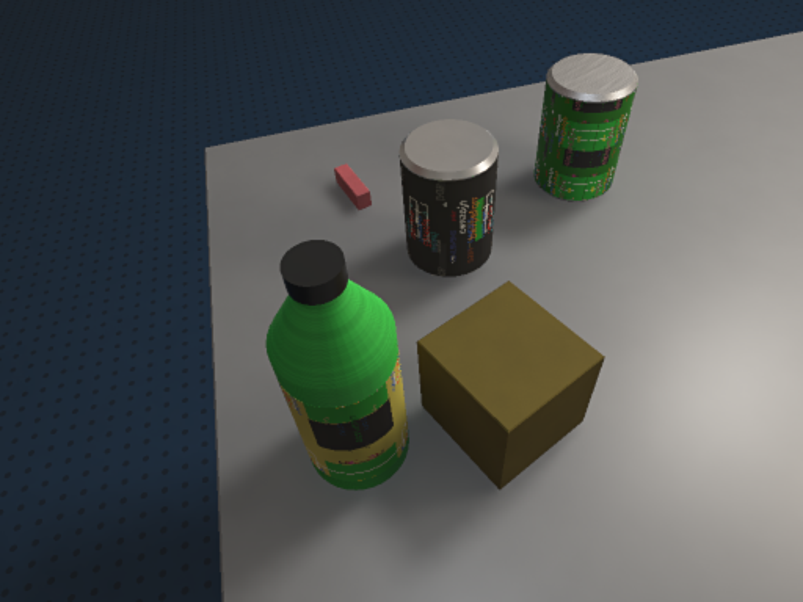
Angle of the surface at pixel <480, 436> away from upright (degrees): 0°
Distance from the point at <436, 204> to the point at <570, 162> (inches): 6 in
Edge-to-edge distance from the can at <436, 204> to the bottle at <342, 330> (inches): 5 in
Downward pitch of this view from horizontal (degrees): 50°
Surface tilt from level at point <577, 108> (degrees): 90°
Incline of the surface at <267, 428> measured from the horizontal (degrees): 0°
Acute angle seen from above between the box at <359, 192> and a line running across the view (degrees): 61°
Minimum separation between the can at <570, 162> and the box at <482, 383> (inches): 7 in
